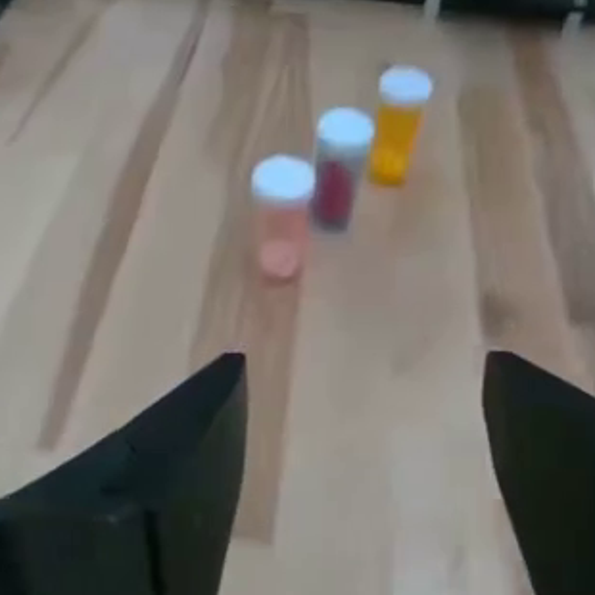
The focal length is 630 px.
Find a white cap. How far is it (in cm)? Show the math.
Location: (283, 175)
Edge pixels: (252, 180), (313, 180)
Size in pixels = 313 - 252 = 61 px
Actual size ≈ 2.6 cm
Distance = focal length · actual size / size in pixels = 630 · 2.6 / 61 = 26.9 cm
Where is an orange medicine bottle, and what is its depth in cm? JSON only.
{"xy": [404, 81], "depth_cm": 31.3}
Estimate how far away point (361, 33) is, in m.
0.45
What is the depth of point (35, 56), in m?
0.41
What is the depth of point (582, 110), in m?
0.41
